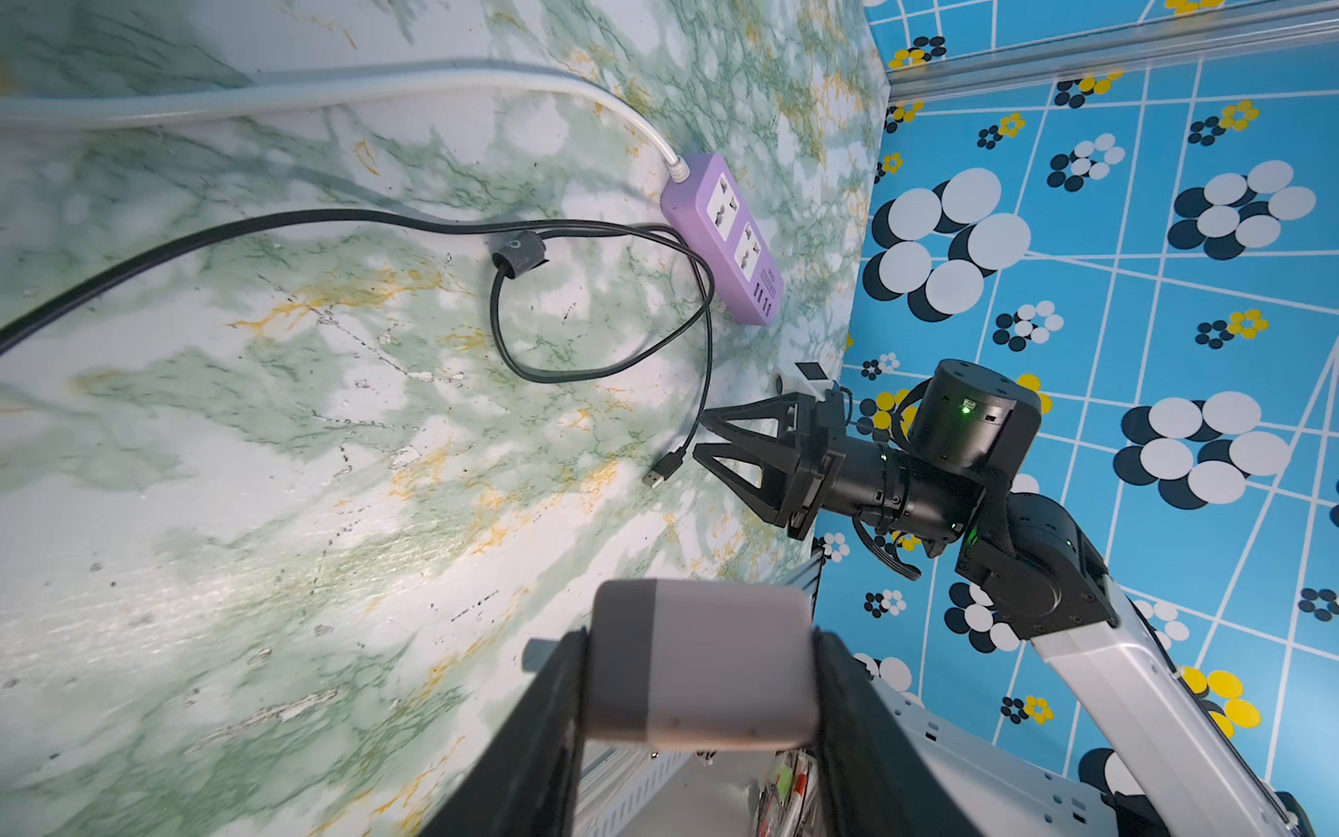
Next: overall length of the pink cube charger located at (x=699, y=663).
About 4.2 cm, I think.
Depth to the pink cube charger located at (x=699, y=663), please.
Estimated at 8.4 cm.
